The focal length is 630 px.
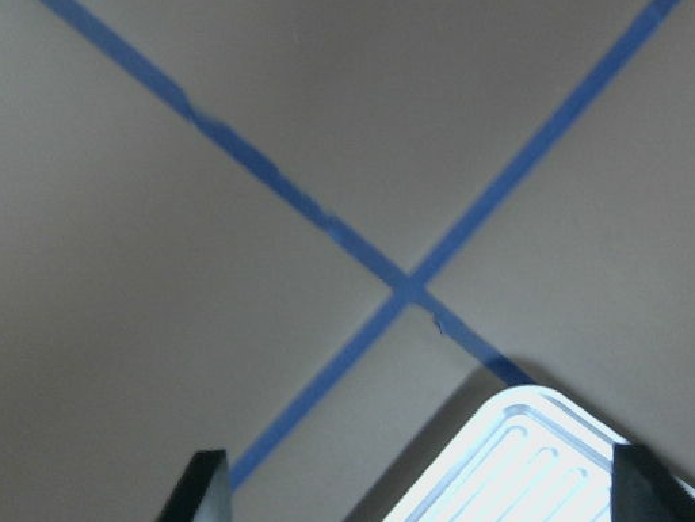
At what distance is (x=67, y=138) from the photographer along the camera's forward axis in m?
0.274

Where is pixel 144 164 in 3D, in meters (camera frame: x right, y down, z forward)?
(-0.089, -0.042, 0.277)

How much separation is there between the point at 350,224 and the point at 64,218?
0.414 ft

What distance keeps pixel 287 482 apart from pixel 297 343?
0.235 ft

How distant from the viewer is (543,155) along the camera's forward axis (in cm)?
27.7

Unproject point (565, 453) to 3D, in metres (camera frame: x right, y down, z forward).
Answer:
(0.107, 0.095, 0.310)

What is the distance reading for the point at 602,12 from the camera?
0.263 m

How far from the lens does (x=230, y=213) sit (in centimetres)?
28.2

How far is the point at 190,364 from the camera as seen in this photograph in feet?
0.981

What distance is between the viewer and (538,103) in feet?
0.891

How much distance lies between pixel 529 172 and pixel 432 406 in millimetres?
119

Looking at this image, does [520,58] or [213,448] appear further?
[213,448]

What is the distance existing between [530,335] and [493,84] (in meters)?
0.117

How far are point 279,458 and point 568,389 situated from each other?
14.4 centimetres

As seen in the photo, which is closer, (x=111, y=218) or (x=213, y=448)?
(x=111, y=218)

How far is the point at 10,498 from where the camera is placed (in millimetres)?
315

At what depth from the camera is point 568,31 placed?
0.868ft

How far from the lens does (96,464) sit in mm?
311

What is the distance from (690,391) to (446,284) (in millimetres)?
133

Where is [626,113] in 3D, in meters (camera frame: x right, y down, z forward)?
(0.124, -0.065, 0.273)
